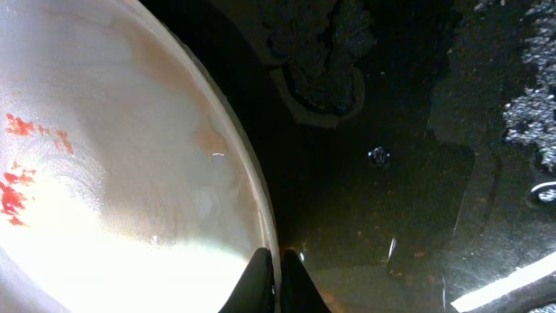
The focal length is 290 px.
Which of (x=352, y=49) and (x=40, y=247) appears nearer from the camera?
(x=352, y=49)

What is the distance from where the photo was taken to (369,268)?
0.298 feet

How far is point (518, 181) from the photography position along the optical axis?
70mm

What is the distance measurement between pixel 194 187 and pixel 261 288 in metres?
0.046

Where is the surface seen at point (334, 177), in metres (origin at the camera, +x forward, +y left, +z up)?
(0.084, -0.016, -0.006)

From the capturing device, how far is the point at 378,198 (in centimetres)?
8.2

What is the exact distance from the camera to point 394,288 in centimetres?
9.0

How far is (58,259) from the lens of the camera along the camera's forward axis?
0.134 meters

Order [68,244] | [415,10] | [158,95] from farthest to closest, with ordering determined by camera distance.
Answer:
[68,244] > [158,95] > [415,10]

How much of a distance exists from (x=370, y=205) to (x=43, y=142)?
0.125 metres

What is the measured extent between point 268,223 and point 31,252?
0.419 feet

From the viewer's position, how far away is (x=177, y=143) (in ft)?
0.317

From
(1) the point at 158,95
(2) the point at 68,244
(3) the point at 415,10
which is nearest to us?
(3) the point at 415,10

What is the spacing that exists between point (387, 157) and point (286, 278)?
0.041 meters

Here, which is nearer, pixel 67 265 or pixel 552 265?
pixel 552 265

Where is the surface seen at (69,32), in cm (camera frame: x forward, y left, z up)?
(9.4, 6.8, 4.0)

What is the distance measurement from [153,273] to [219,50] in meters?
0.092

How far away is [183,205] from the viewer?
104 mm

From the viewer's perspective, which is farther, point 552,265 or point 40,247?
point 40,247

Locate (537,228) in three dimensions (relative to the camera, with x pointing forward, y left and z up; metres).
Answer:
(0.072, -0.064, -0.018)

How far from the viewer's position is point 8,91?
10.9 centimetres

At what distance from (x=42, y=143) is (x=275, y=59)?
10.2 centimetres

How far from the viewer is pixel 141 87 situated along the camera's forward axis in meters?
0.094
